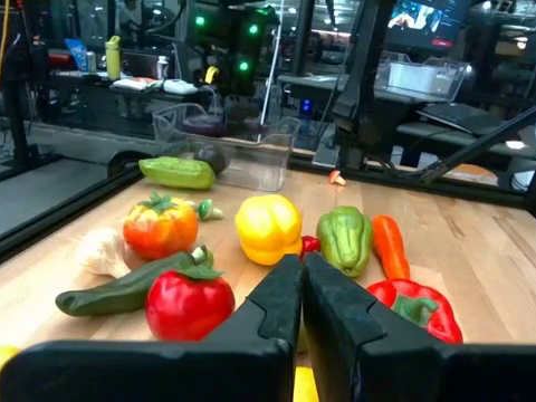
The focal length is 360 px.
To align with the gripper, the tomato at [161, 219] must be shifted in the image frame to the right.
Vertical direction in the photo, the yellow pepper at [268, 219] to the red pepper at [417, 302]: down.
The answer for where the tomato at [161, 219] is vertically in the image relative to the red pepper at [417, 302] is up.
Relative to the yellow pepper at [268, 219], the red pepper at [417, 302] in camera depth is closer.
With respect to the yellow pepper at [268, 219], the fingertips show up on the right side of the frame.
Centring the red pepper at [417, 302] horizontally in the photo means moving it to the left.
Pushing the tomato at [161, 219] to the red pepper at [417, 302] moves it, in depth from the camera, closer
